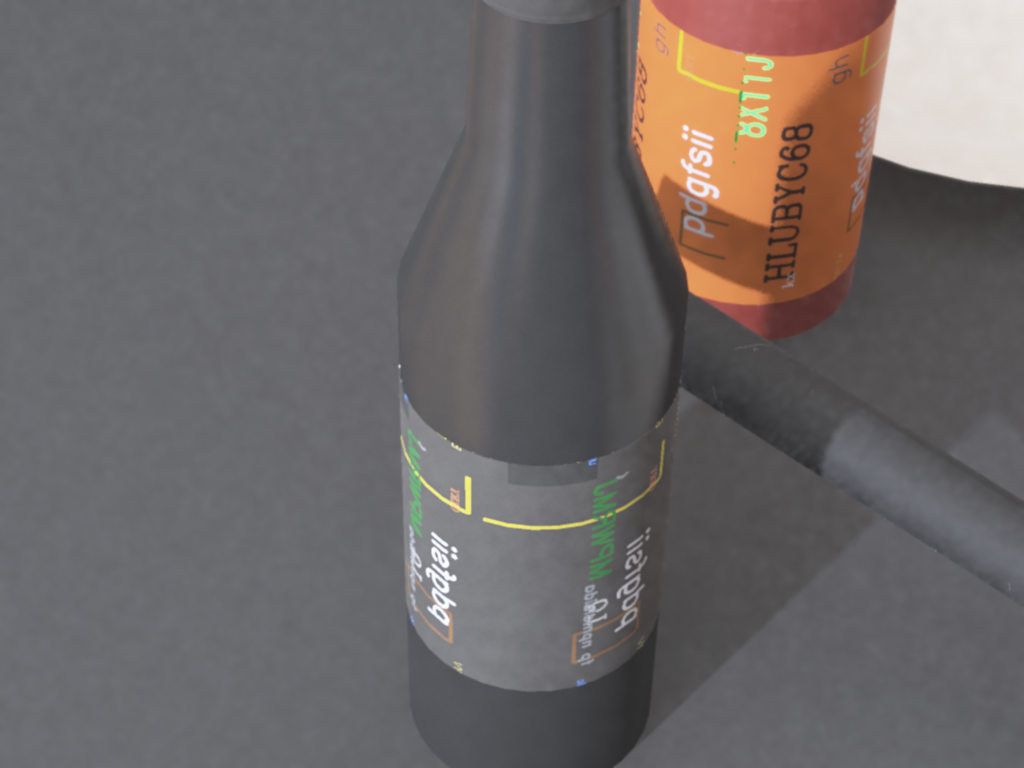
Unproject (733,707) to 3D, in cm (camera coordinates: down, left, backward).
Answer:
(8.0, -5.5, -56.7)

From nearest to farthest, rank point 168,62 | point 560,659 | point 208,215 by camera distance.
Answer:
point 560,659 → point 208,215 → point 168,62

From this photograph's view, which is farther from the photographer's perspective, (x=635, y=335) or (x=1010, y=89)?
(x=1010, y=89)

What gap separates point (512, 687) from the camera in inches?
20.45

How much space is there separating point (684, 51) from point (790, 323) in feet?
0.320

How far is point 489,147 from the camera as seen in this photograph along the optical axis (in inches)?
17.01

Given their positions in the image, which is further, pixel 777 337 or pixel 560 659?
pixel 777 337

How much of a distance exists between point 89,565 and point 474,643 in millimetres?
132

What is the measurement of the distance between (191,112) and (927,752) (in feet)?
1.045

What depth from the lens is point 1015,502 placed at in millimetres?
550

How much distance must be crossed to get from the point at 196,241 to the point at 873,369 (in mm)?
204

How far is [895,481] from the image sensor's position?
55.2 centimetres

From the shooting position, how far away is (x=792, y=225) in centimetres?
62.8

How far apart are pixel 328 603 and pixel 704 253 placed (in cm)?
14.5

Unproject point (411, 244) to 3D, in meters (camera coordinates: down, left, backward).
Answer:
(-0.028, 0.020, -0.466)

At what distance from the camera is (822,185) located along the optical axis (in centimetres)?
62.2

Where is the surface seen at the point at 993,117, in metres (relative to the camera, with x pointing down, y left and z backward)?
(-0.084, -0.152, -0.726)

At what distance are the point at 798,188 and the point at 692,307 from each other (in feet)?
0.221

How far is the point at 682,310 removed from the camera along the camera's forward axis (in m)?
0.465

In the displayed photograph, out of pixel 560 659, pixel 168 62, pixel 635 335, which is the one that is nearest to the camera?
pixel 635 335

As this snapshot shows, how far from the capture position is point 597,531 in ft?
1.591

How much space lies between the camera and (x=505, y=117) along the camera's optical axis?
1.393 feet

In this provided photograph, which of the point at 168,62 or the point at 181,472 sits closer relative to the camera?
the point at 181,472
